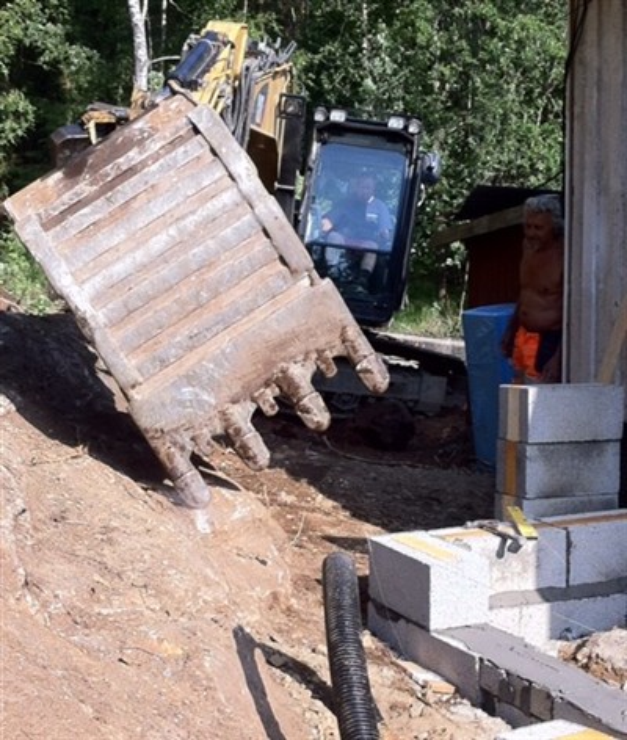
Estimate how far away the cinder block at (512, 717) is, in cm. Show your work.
Edges: (493, 700), (536, 721)
Actual span ≈ 19.6 cm
Apparent span = √((536 - 493)² + (721 - 700)²) = 48 px
Focal length ≈ 1260 px
Depth = focal length · actual span / apparent span = 1260 · 19.6 / 48 = 514.5 cm
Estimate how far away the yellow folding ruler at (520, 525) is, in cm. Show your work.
Edges: (508, 505), (534, 540)
Actual span ≈ 21.8 cm
Apparent span = √((534 - 508)² + (540 - 505)²) = 44 px
Depth = focal length · actual span / apparent span = 1260 · 21.8 / 44 = 624.3 cm
